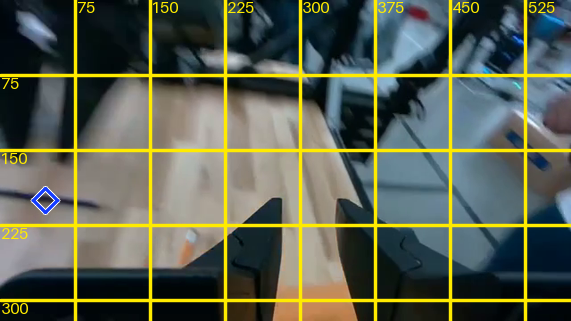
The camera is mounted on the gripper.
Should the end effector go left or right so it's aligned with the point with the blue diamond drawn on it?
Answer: Left
